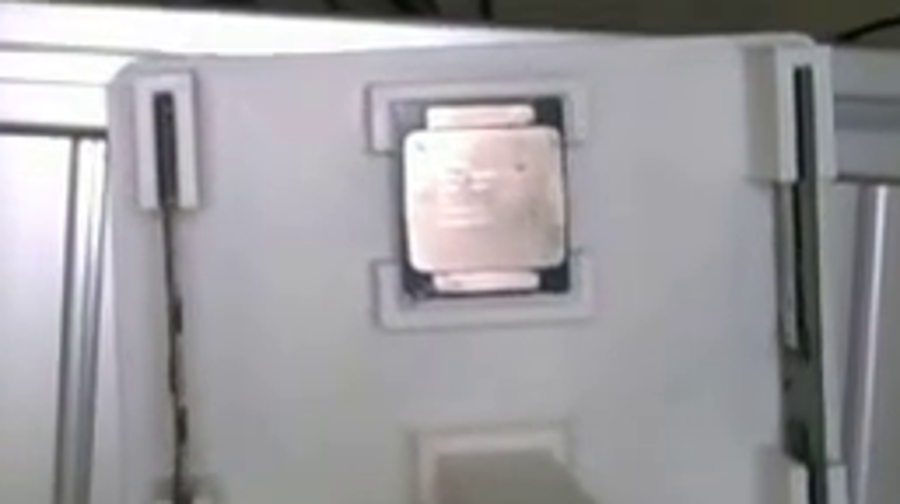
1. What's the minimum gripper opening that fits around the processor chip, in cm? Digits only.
4.2
